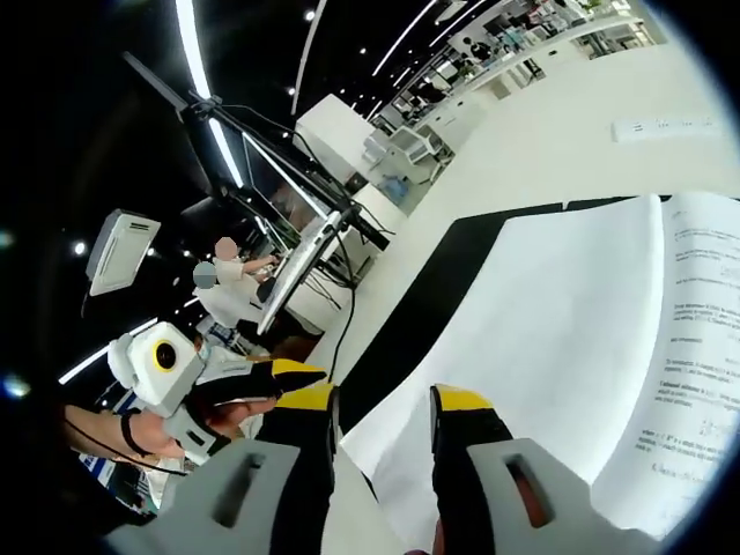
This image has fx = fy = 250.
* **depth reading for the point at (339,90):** 382 cm
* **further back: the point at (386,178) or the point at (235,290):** The point at (386,178)
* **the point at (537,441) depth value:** 9 cm
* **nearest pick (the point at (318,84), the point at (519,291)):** The point at (519,291)
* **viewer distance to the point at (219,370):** 19 cm
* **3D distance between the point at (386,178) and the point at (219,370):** 411 cm
